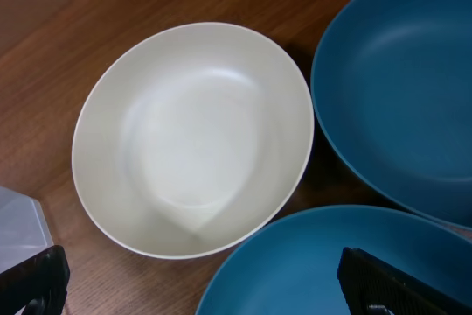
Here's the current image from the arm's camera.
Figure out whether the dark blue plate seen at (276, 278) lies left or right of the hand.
right
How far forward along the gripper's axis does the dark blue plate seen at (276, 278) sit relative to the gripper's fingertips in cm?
7.9
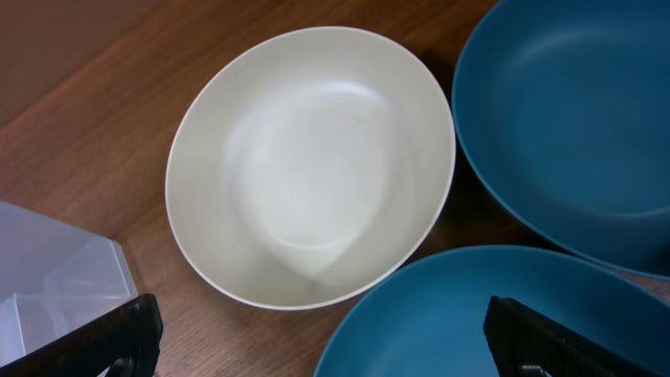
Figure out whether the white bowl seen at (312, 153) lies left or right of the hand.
left
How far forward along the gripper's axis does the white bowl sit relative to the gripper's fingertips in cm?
19.1
